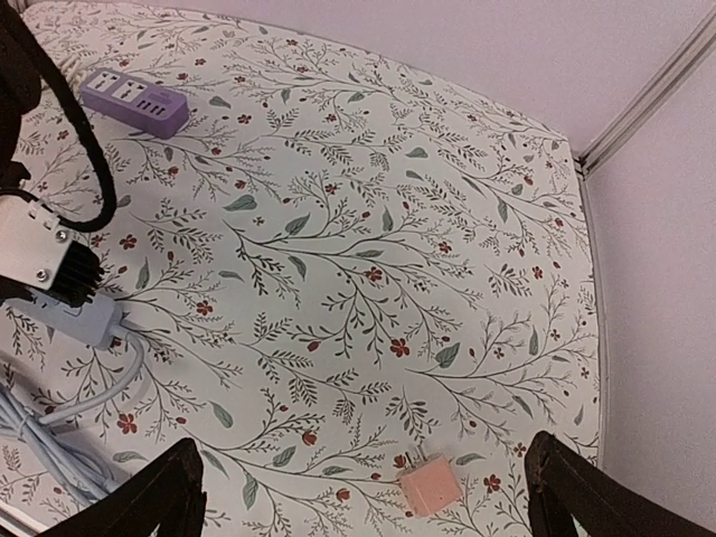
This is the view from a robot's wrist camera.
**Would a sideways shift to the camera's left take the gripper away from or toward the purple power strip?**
toward

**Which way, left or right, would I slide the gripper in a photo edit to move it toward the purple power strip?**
left

